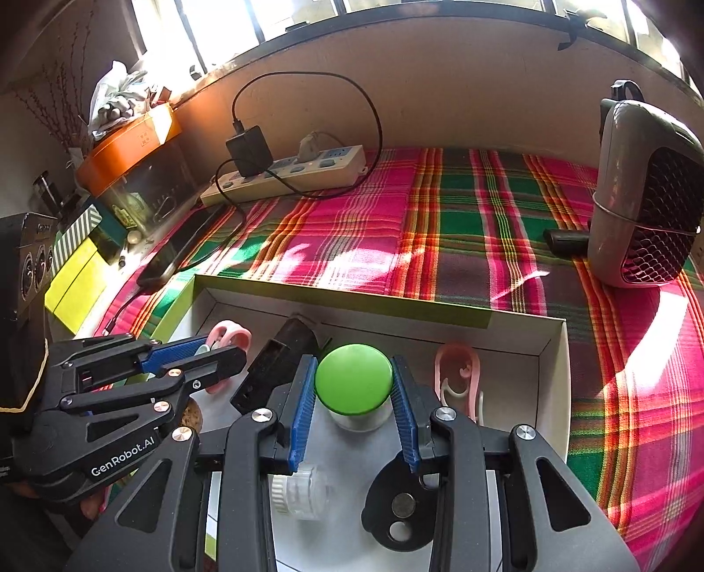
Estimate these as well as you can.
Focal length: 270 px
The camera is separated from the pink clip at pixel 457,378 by 11.3 cm.
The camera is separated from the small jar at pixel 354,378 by 10.8 cm.
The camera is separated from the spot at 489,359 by 12.6 cm.
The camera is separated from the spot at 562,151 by 24.7 cm.
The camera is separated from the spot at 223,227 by 31.5 cm.
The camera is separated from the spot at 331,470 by 11.2 cm.
